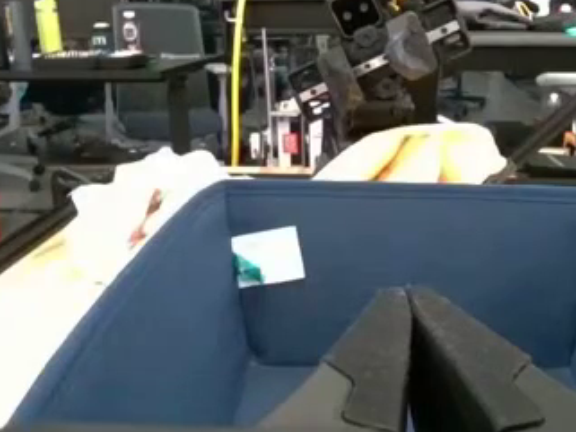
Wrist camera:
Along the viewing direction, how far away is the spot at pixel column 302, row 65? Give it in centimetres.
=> around 59.8 cm
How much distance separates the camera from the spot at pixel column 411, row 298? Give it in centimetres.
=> around 9.9 cm
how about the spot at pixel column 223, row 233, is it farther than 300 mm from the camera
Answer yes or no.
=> yes
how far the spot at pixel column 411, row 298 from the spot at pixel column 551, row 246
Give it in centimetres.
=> around 31.5 cm
